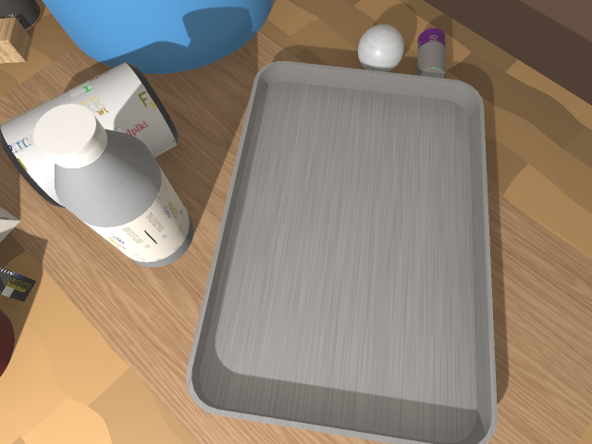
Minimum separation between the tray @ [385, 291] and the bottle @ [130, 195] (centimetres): 2.7 cm
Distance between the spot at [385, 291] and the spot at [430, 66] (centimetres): 21.2 cm
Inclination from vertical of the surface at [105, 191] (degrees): 29°
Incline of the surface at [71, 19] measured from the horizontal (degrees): 86°
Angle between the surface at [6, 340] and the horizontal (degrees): 83°
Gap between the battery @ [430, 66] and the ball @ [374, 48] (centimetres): 1.6 cm
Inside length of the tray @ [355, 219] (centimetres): 28.8 cm
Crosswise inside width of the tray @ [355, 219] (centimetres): 19.5 cm
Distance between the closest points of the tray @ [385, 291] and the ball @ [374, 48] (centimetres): 1.0 cm
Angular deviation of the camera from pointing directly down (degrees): 23°
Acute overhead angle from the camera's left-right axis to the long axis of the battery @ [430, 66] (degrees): 82°
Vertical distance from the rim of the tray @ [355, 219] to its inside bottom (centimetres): 2.3 cm
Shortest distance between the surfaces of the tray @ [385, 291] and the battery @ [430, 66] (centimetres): 1.2 cm
